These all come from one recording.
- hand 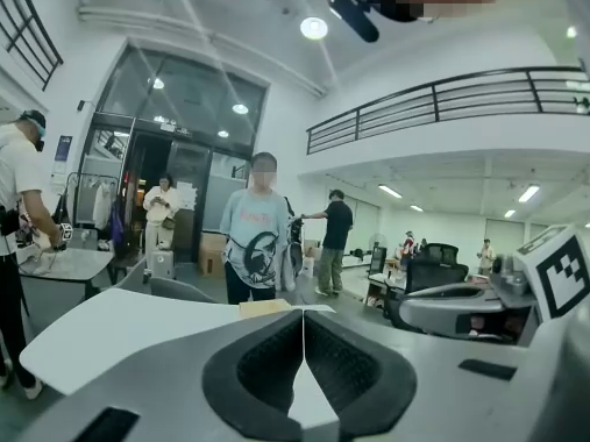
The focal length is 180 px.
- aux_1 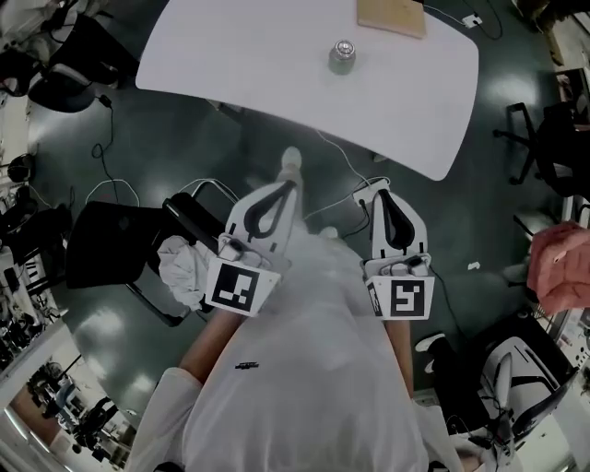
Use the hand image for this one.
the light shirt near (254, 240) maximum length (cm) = 62
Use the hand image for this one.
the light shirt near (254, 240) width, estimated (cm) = 41
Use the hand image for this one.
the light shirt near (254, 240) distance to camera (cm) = 115
